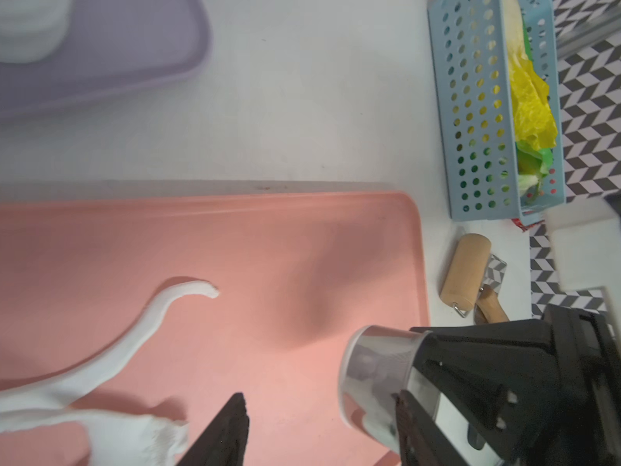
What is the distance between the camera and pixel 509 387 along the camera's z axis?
13.6cm

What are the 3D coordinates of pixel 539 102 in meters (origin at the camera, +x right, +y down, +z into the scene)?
(0.275, -0.147, 0.330)

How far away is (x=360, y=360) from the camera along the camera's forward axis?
0.527 feet

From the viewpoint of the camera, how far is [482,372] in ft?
0.47

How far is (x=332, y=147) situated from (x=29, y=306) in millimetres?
244

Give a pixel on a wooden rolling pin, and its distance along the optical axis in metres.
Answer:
(466,271), 0.347 metres

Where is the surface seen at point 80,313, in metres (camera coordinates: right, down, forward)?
(-0.131, 0.043, 0.141)

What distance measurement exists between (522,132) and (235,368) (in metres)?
0.40

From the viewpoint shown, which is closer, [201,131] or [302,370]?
[201,131]

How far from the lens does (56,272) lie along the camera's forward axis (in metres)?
0.14

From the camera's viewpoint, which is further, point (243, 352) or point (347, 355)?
point (243, 352)

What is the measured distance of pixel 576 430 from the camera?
12.0cm

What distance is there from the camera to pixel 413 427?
7.3 cm

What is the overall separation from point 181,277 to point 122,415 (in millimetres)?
82

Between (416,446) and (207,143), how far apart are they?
7.74 inches

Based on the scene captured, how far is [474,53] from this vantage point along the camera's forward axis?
330 mm

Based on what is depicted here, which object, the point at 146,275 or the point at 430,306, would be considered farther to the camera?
the point at 430,306

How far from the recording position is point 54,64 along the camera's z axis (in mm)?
139
